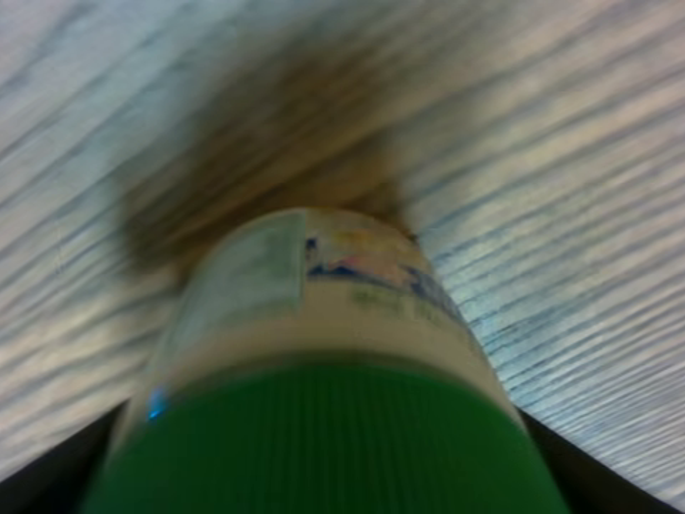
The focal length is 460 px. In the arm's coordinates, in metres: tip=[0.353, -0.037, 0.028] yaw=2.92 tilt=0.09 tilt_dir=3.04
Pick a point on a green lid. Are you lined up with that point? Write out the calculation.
Green lid: pixel (314, 437)
Where the gripper would land: (312, 330)
Offset right in the image ≈ -0.003 m
Offset up in the image ≈ 0.029 m (measured in the arm's xy plane; from this camera angle, the point appears below the landing spot)
Image right, in the arm's axes = (cos(yaw), sin(yaw)) = (cos(2.92), sin(2.92)) = (-0.976, 0.220)
Image up, in the arm's axes = (-sin(yaw), cos(yaw)) = (-0.220, -0.976)
Move = offset right * image right + offset up * image up = -0.003 * (-0.976, 0.220) + 0.029 * (-0.220, -0.976) = (-0.003, -0.029) m
Goal = tip + move = (0.353, -0.037) + (-0.003, -0.029) = (0.350, -0.066) m
Length of the move = sqrt((-0.003)^2 + (-0.029)^2) = 0.029 m
Lined up (within 0.02 m)? 0.029 >= 0.02, so no
